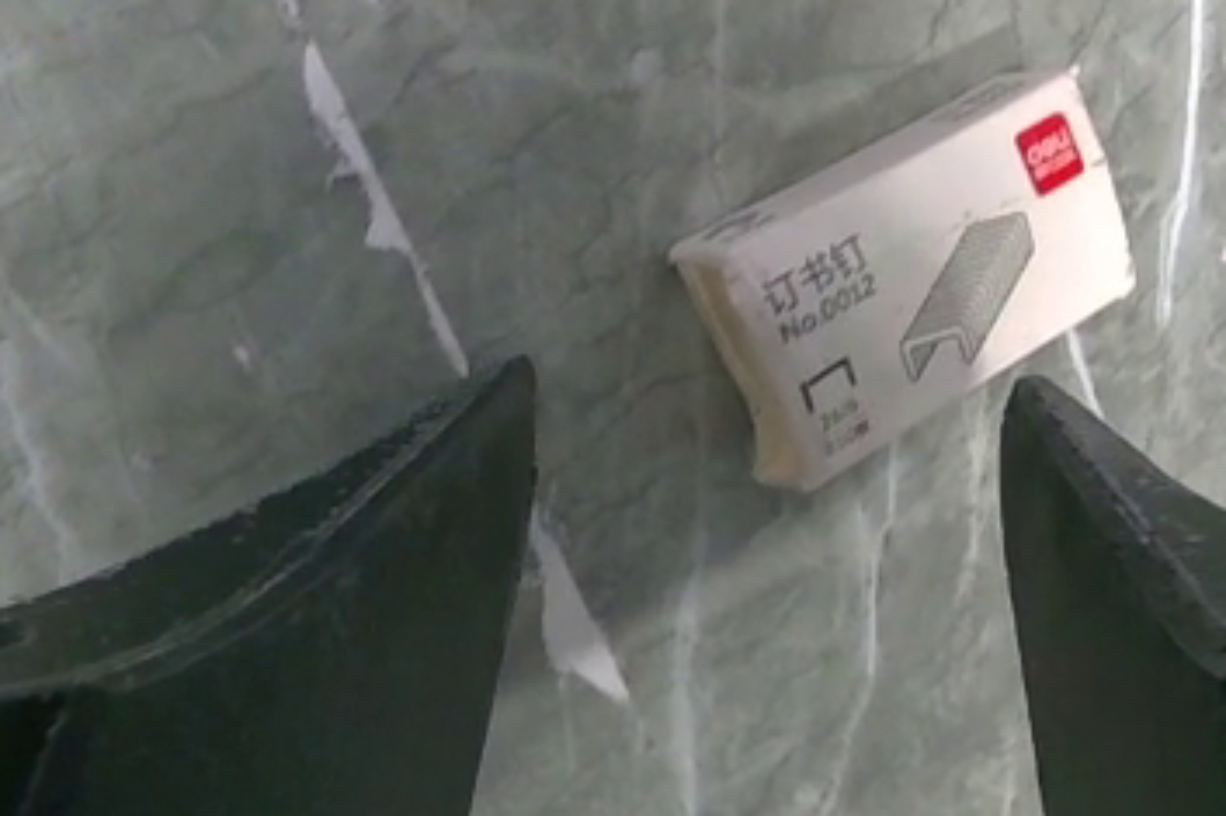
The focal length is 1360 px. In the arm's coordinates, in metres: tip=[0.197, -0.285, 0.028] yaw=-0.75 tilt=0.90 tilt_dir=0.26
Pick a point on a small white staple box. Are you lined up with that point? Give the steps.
Small white staple box: at (876, 289)
Spot straight below the gripper: (744, 392)
Error right in the image ≈ 0.015 m
Error up in the image ≈ 0.011 m
Image right, in the arm's axes = (cos(yaw), sin(yaw)) = (cos(-0.75), sin(-0.75)) = (0.732, -0.682)
Image up, in the arm's axes = (-sin(yaw), cos(yaw)) = (0.682, 0.732)
Move = error right · image right + error up · image up = 0.015 · (0.732, -0.682) + 0.011 · (0.682, 0.732) = (0.018, -0.002) m
Target = tip + move = (0.197, -0.285) + (0.018, -0.002) = (0.215, -0.287) m
Length of the move = √(0.018² + (-0.002)²) = 0.018 m
Lined up (within 0.02 m)? 0.018 < 0.02, so yes
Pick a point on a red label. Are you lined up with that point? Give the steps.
Red label: at (1047, 144)
Spot straight below the gripper: (744, 392)
Error right in the image ≈ 0.040 m
Error up in the image ≈ 0.026 m
Image right, in the arm's axes = (cos(yaw), sin(yaw)) = (cos(-0.75), sin(-0.75)) = (0.732, -0.682)
Image up, in the arm's axes = (-sin(yaw), cos(yaw)) = (0.682, 0.732)
Move = error right · image right + error up · image up = 0.040 · (0.732, -0.682) + 0.026 · (0.682, 0.732) = (0.047, -0.008) m
Target = tip + move = (0.197, -0.285) + (0.047, -0.008) = (0.244, -0.293) m
Length of the move = √(0.047² + (-0.008)²) = 0.048 m
Lined up (within 0.02 m)? 0.048 ≥ 0.02, so no
